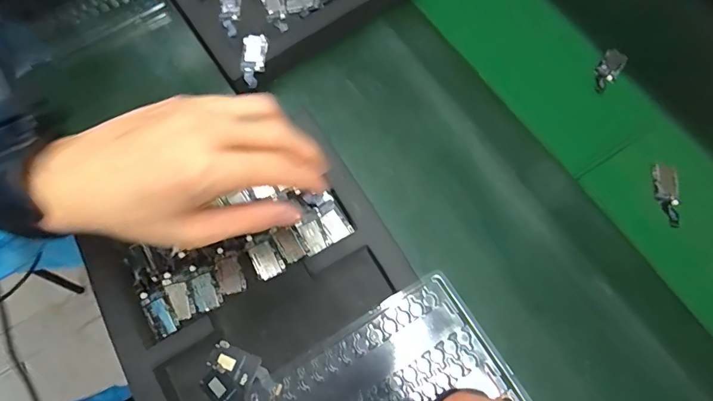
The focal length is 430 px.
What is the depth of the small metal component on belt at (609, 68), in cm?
43.9
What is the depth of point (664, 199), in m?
0.38
